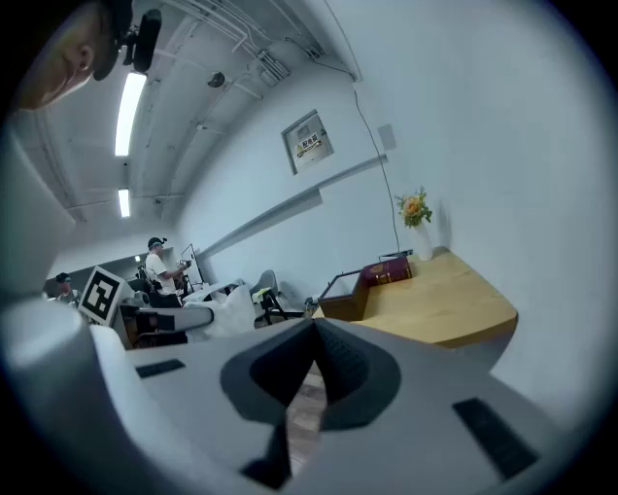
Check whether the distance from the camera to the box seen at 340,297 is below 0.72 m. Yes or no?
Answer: yes
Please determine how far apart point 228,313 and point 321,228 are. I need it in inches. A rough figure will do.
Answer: 55
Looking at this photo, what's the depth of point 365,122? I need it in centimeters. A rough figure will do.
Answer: 95
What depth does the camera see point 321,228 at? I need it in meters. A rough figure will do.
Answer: 1.52
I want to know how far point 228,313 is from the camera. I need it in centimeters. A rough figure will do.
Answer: 19
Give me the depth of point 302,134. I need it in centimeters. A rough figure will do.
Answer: 133
